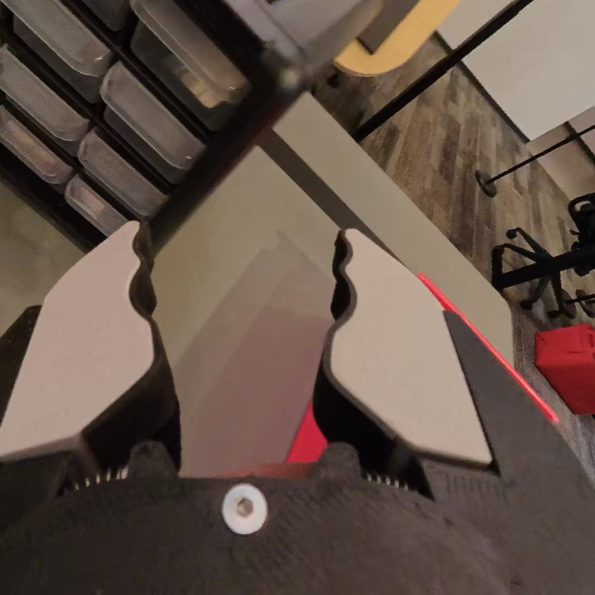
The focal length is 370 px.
- Would the spot at column 186, row 468 be farther from the viewpoint than the spot at column 167, row 189? Reply YES or NO.
= YES
- please estimate depth for the spot at column 308, row 309
Use cm. Just the number.
= 39.5
- From where this photo was taken, how far away is the spot at column 477, row 242 (cm)? Just the number.
= 258.6
- what depth is the spot at column 540, row 42 at
Use cm. Just the number.
= 355.0
